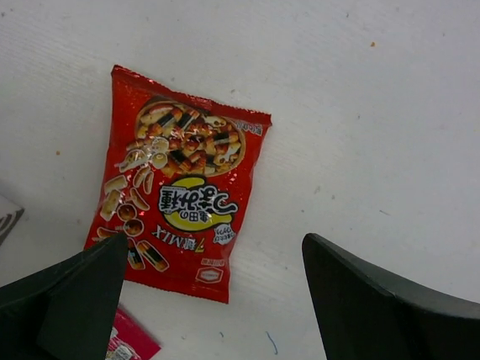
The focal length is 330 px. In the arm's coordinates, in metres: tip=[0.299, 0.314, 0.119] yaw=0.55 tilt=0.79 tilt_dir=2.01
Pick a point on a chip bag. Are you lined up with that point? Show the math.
Chip bag: pixel (178, 214)
Going straight down, the gripper lands at: (203, 218)
Error right in the image ≈ -0.016 m
Error up in the image ≈ 0.004 m
Image right, in the arm's axes = (cos(yaw), sin(yaw)) = (cos(0.55), sin(0.55)) = (0.853, 0.523)
Image up, in the arm's axes = (-sin(yaw), cos(yaw)) = (-0.523, 0.853)
Move = error right × image right + error up × image up = -0.016 × (0.853, 0.523) + 0.004 × (-0.523, 0.853) = (-0.016, -0.005) m
Goal = tip + move = (0.299, 0.314) + (-0.016, -0.005) = (0.283, 0.309) m
Distance to move = √((-0.016)² + (-0.005)²) = 0.017 m
Lined up (within 0.02 m)? 0.017 < 0.02, so yes
